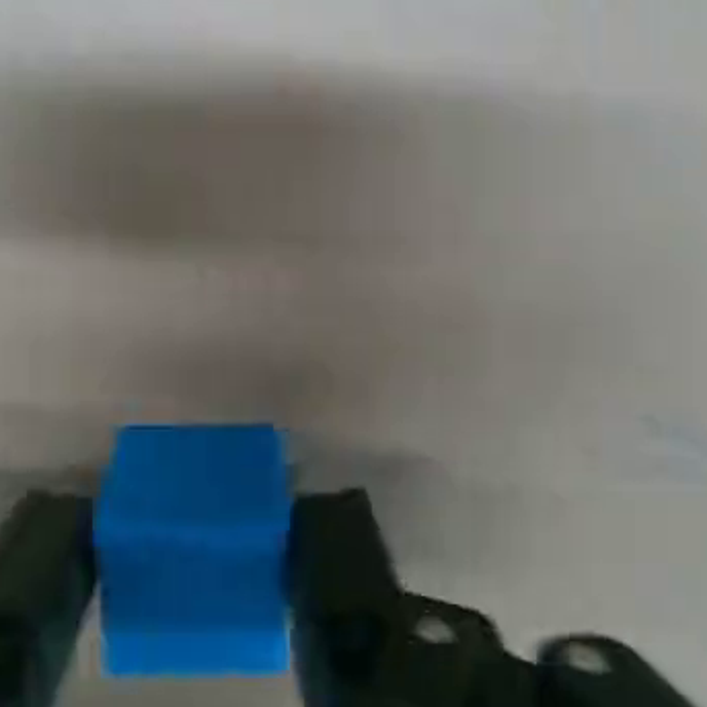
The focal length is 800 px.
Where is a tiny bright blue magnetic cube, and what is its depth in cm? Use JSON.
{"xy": [194, 545], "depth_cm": 13.0}
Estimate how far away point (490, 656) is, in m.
0.098
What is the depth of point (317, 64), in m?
0.147
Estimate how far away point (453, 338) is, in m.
0.166
